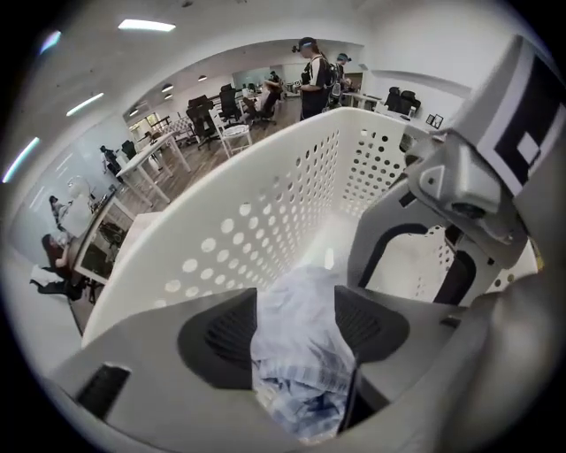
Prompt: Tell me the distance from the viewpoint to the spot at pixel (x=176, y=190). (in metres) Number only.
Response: 1.663

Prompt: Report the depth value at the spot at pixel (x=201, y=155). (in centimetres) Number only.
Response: 224.8

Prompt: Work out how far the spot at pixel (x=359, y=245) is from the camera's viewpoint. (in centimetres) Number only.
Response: 10.4

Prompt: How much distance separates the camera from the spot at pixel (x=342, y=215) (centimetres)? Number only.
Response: 32.8

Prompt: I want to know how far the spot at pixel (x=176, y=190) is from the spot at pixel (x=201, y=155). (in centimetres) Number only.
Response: 106.0

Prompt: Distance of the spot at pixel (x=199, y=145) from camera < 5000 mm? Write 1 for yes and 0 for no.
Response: 1

